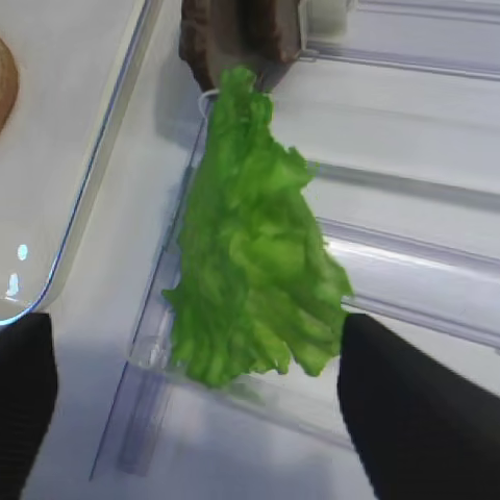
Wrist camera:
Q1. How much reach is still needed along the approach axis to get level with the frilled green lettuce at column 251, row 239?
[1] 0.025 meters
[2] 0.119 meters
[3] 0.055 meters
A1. 3

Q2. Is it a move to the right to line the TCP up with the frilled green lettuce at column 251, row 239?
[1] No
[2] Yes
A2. 2

